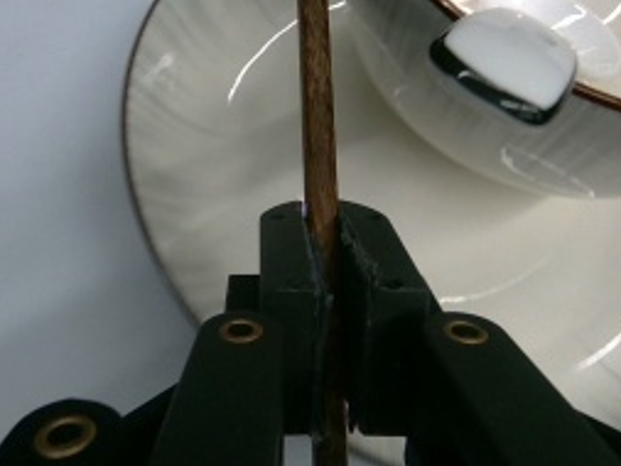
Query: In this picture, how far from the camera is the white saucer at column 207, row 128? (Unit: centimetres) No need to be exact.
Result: 15 cm
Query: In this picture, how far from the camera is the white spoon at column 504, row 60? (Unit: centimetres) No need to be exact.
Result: 7 cm
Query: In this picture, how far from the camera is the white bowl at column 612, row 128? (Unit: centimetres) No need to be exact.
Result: 9 cm
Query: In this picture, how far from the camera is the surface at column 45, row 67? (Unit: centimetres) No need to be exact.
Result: 16 cm
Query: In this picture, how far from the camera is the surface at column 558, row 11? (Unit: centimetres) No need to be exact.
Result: 15 cm
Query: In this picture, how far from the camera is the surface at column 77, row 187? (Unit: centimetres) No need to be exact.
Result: 15 cm
